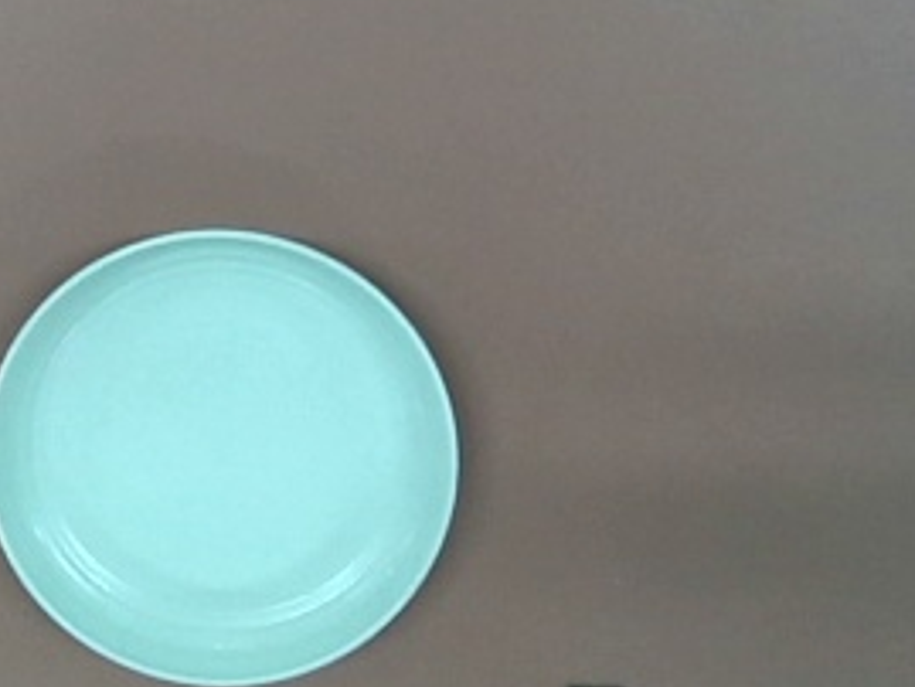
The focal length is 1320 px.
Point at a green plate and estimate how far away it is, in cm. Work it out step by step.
Position in the image: (226, 460)
Edges: (198, 686), (243, 233)
Size in the image = sqrt((243 - 198)^2 + (686 - 233)^2) = 455 px
True size ≈ 19.7 cm
Depth = focal length * true size / size in the image = 1320 * 19.7 / 455 = 57.2 cm
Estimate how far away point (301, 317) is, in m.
0.55
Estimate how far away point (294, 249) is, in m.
0.53
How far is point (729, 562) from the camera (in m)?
0.57
